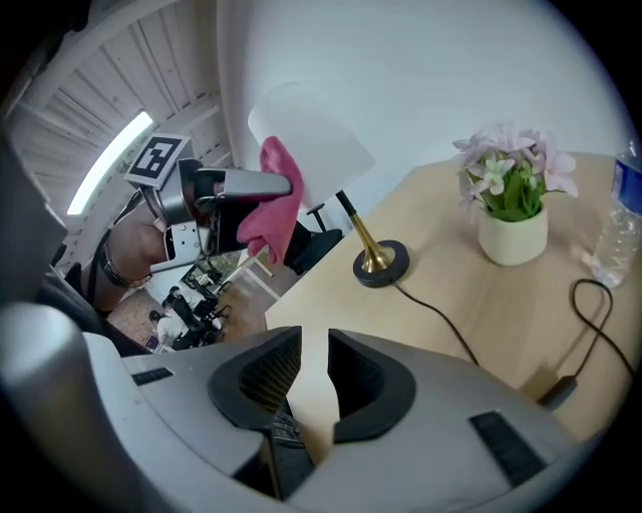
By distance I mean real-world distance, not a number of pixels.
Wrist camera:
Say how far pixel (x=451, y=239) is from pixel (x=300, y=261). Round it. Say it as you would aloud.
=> One hundred twenty-eight centimetres
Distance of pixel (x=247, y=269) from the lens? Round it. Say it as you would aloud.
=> One hundred fifty-seven centimetres
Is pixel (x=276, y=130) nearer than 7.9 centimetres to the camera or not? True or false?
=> False
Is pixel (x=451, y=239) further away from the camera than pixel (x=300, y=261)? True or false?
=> False
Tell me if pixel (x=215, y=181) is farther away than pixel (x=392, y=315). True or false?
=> False
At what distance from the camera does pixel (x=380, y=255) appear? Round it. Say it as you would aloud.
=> Thirty-one centimetres
